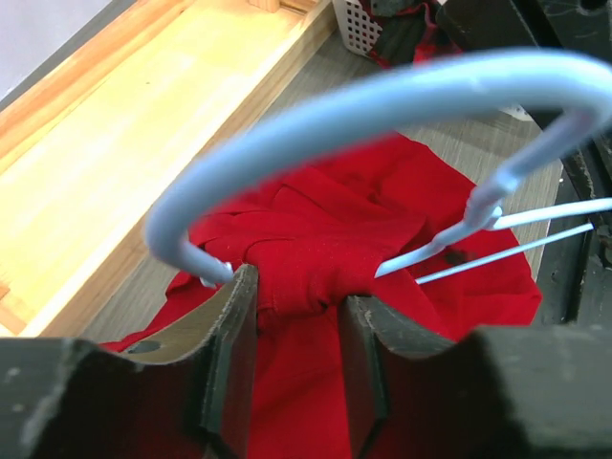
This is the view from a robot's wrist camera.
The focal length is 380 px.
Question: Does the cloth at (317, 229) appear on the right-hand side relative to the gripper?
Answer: Yep

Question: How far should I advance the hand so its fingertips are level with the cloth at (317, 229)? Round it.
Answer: Around 0.14 metres

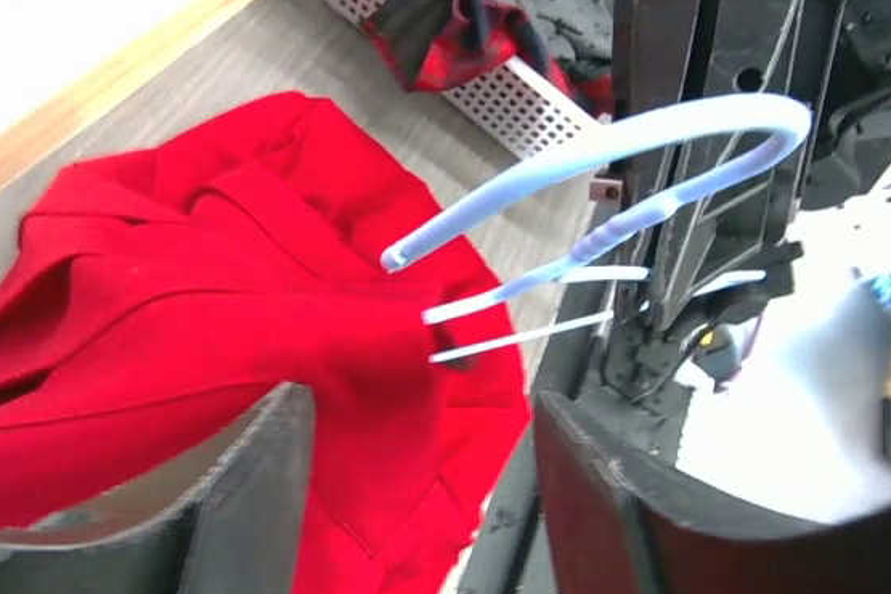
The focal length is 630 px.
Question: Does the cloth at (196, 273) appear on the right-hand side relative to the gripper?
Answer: Nope

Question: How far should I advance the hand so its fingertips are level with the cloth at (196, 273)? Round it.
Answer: Around 0.16 metres

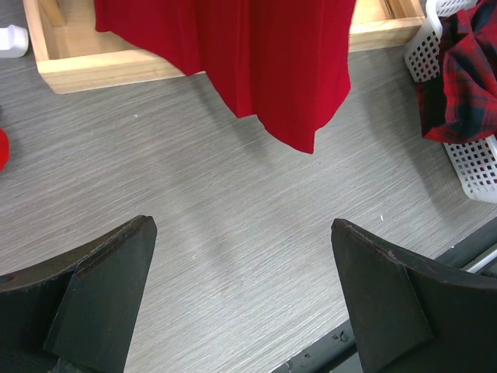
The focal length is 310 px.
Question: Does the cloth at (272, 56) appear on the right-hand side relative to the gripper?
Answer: Yep

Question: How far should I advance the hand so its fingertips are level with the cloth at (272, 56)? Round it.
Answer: Around 0.16 metres

